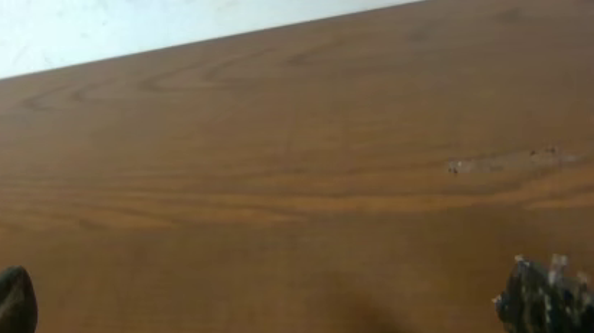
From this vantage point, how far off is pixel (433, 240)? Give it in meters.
0.304 meters
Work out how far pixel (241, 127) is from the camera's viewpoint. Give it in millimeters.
454 millimeters
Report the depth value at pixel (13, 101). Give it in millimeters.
654 millimeters
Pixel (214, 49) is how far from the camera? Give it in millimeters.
615 millimeters
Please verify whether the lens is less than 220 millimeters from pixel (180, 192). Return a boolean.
false
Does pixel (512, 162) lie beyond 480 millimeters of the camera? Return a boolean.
false
